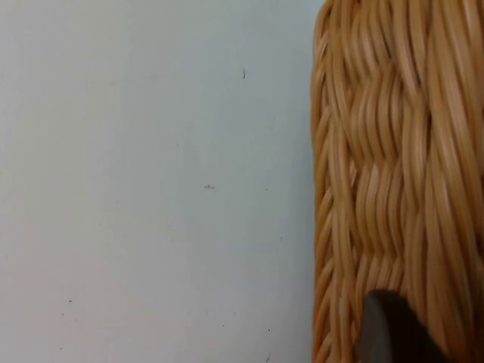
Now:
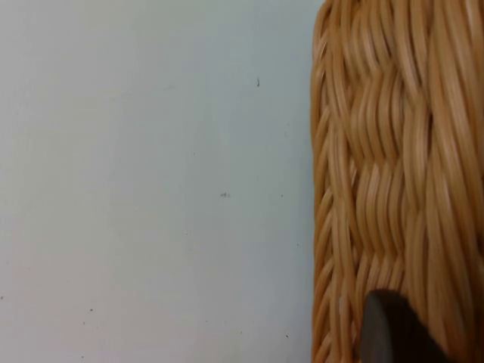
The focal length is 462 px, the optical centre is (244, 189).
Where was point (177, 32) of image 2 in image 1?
[170, 26]
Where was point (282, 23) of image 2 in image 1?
[275, 20]
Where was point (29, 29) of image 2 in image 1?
[19, 19]
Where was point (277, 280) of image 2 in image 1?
[266, 276]
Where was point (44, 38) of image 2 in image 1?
[35, 29]
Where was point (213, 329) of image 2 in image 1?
[202, 325]
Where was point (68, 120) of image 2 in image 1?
[58, 113]
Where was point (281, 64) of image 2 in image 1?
[274, 61]
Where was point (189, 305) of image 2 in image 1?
[178, 301]
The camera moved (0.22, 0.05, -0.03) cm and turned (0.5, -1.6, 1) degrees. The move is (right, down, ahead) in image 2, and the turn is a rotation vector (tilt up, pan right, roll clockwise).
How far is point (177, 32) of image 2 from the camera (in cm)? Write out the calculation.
Match in image 1: (170, 26)
Lens distortion: small
Without the rotation = (170, 26) rotated by (-0.5, 1.6, -1) degrees = (181, 32)
Disparity in x = 181 − 177 = 4 px, too small to triangulate
Estimated depth ≈ 26.4 cm
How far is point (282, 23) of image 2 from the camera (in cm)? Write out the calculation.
Match in image 1: (275, 20)
Lens distortion: small
Without the rotation = (275, 20) rotated by (-0.5, 1.6, -1) degrees = (285, 24)
Disparity in x = 285 − 282 = 3 px, too small to triangulate
Estimated depth ≈ 30.1 cm
